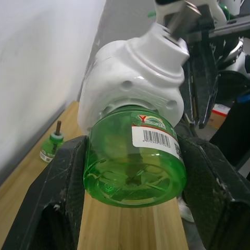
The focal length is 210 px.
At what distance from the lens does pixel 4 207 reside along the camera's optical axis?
254 millimetres

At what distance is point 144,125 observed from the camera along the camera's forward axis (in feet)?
0.27

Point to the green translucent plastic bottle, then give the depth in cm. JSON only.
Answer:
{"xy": [133, 164], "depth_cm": 7.5}

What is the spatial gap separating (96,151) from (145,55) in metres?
0.05

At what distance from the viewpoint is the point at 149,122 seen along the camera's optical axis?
85mm

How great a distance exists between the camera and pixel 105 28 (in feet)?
1.90

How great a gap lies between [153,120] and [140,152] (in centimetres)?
2.0

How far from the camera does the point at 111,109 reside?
0.341 feet

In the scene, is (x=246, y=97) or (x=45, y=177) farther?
(x=246, y=97)

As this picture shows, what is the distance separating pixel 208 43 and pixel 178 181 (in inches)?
4.07

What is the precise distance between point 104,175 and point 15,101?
9.76 inches

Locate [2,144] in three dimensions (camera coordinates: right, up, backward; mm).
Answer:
(-174, -27, -281)

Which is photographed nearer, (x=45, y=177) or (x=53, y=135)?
(x=45, y=177)

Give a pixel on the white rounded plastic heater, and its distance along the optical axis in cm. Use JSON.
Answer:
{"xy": [130, 88], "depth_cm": 9.5}

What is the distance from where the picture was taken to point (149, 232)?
0.31 m

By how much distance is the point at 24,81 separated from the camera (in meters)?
0.28

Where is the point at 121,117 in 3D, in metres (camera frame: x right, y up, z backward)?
(-0.002, 0.003, -0.088)

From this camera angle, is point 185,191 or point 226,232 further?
point 185,191

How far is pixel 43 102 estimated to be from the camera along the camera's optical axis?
376mm
